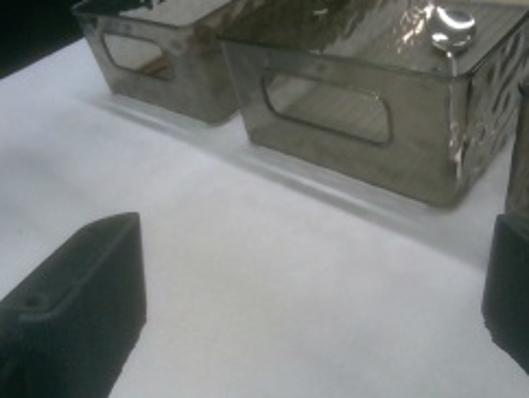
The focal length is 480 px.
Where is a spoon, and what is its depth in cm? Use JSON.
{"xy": [453, 22], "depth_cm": 35.3}
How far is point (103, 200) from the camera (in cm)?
31.3
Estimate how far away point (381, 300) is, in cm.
21.5
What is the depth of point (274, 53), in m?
0.253
